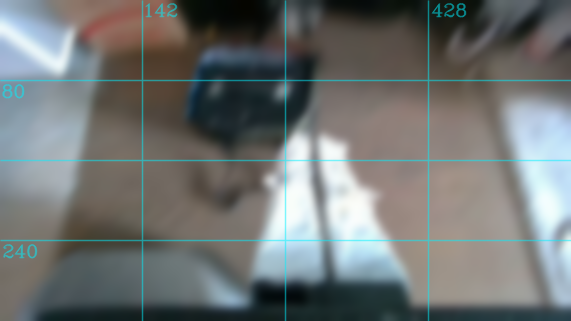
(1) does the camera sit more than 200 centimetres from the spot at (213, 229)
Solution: no
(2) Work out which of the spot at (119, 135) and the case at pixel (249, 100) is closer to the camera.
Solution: Comparing the spot at (119, 135) with the case at pixel (249, 100), the nearer to the camera is the case at pixel (249, 100).
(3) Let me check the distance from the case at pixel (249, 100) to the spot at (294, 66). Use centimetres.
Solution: The distance separating the case at pixel (249, 100) and the spot at (294, 66) is roughly 14.3 centimetres.
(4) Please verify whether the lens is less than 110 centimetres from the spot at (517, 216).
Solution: yes
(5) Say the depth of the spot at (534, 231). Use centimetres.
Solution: Seen from the camera, the spot at (534, 231) lies at a depth of 67.6 centimetres.
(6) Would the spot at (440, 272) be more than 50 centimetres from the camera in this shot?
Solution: yes
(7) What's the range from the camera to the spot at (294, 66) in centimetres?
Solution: The spot at (294, 66) lies at roughly 71.4 centimetres from the camera.
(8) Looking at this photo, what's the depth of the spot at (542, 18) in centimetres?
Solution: The camera is separated from the spot at (542, 18) by 67.7 centimetres.
